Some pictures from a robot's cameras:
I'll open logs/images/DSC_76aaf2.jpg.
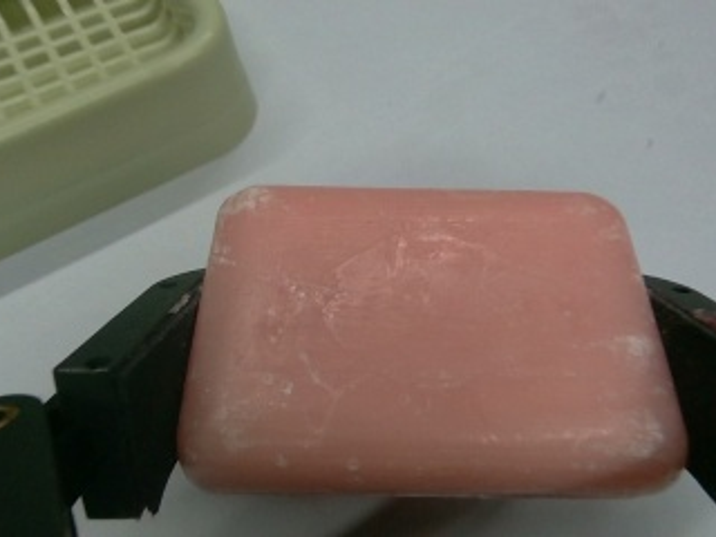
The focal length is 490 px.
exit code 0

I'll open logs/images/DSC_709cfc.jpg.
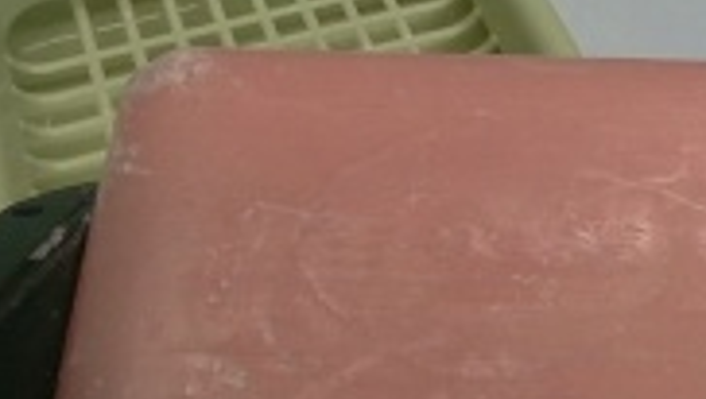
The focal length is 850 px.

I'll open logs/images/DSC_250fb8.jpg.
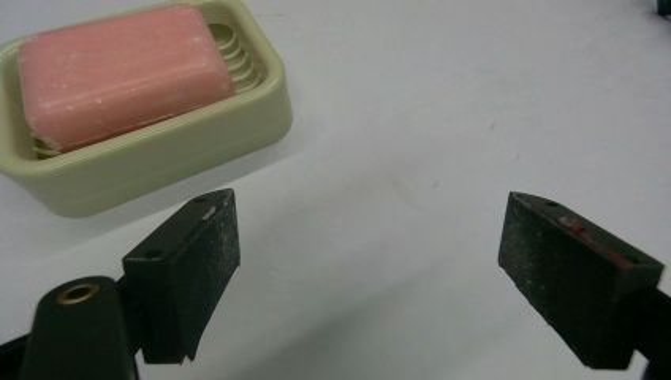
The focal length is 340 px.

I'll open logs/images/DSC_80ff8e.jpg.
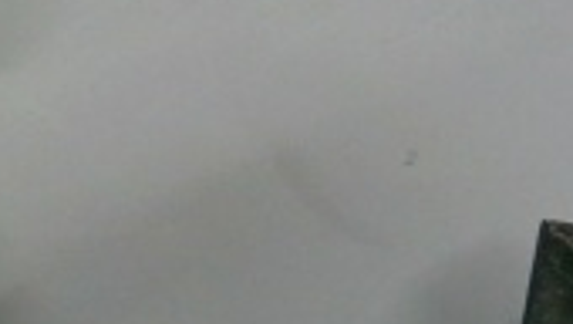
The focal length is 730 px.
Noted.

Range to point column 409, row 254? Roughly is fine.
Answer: Approximately 11 cm.
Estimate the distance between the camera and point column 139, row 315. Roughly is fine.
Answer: Close to 10 cm.
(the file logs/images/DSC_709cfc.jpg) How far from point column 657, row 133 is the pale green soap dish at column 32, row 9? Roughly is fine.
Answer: I'd say 15 cm.
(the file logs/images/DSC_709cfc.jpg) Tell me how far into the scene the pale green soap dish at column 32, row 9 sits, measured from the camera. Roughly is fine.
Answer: Depth: 19 cm.
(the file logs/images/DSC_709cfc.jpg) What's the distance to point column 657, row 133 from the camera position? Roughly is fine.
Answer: Looks like 8 cm.
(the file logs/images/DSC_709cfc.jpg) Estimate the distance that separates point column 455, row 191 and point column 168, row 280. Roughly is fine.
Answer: approx 3 cm
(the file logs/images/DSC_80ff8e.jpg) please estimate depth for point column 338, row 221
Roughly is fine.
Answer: About 11 cm from the camera.
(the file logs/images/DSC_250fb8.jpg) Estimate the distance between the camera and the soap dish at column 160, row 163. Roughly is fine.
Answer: Approximately 15 cm.
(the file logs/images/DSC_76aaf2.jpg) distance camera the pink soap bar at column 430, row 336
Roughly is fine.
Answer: That's 7 cm.
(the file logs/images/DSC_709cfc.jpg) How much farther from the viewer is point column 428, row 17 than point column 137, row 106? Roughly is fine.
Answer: Approximately 11 cm.
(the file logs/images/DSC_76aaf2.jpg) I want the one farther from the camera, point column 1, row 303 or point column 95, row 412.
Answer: Point column 1, row 303 lies farther out.
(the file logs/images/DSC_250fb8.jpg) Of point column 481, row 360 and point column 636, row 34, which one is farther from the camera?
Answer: Point column 636, row 34, it's more distant.
